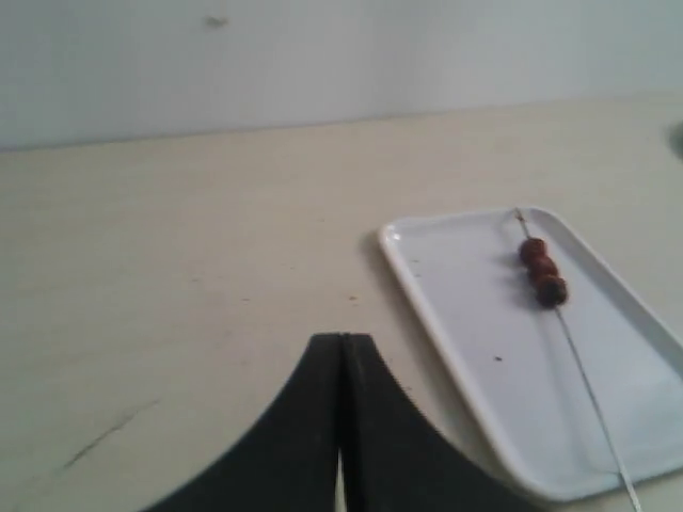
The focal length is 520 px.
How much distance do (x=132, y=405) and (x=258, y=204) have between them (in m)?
0.225

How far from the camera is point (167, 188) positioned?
20.28 inches

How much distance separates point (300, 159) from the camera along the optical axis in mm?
574

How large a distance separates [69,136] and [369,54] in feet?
1.112

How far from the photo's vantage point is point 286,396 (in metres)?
0.087

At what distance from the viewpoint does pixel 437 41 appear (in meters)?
0.624

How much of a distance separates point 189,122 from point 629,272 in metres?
0.469

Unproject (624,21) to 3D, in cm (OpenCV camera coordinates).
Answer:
(37.3, -27.4, 69.3)

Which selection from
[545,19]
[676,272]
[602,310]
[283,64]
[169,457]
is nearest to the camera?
[169,457]

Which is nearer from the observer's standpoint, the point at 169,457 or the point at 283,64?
the point at 169,457

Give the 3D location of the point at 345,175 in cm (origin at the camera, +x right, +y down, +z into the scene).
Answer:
(0.6, -6.0, 55.7)

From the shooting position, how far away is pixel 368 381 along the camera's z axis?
0.092 meters

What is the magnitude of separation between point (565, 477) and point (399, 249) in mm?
215

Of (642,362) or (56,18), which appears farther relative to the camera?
(56,18)

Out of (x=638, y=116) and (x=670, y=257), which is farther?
(x=638, y=116)

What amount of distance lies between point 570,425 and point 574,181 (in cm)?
31.2

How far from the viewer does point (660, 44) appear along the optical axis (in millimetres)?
736

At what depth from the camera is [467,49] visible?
2.114 ft

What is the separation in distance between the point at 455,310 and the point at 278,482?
371mm

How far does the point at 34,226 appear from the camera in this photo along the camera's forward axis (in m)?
0.460

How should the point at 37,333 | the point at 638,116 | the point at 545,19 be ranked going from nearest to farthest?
the point at 37,333, the point at 545,19, the point at 638,116

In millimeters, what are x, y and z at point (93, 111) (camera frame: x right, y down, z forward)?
(-255, -125, 551)

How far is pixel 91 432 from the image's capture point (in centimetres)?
32.2
